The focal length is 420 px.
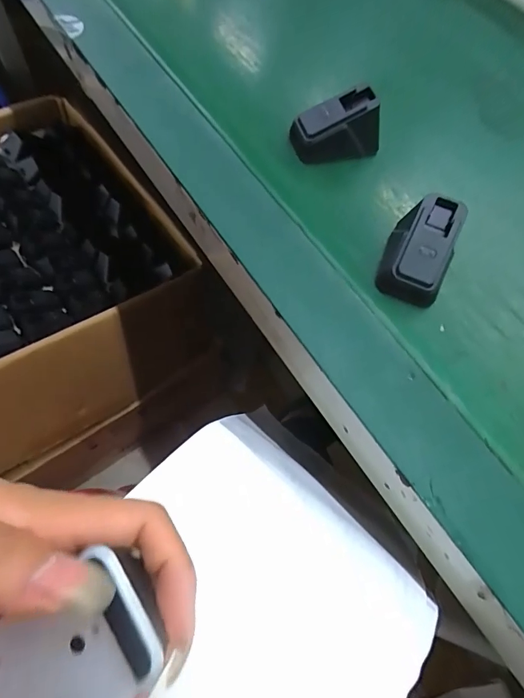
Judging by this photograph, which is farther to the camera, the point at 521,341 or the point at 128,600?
the point at 521,341

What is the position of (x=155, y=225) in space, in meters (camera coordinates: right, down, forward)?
(-0.178, -0.206, 0.689)

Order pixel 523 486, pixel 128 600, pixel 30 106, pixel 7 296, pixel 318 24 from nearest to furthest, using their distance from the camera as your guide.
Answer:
1. pixel 128 600
2. pixel 523 486
3. pixel 7 296
4. pixel 30 106
5. pixel 318 24

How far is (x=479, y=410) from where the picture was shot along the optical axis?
25.5cm

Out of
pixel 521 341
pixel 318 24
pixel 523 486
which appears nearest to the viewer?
pixel 523 486

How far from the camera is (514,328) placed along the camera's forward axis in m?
0.276

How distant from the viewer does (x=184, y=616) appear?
0.466ft

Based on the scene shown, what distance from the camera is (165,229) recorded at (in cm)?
68.6

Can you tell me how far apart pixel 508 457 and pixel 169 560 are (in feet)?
0.660

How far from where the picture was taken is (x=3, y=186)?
26.41 inches

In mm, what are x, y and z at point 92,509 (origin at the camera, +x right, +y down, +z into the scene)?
(-60, 57, 150)

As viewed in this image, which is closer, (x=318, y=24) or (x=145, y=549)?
(x=145, y=549)

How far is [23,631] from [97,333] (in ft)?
1.728

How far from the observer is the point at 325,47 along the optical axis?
44.01 inches

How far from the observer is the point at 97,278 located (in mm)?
620

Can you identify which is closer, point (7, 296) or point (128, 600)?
point (128, 600)

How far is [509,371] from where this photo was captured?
26.7 centimetres

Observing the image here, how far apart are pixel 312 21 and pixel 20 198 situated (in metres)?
0.827

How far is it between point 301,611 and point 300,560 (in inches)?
1.03

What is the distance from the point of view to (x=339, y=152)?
1.095ft

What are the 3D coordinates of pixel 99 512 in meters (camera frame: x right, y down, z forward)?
(-0.058, 0.058, 0.149)

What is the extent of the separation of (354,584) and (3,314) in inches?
22.93

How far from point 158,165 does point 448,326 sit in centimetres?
25.2
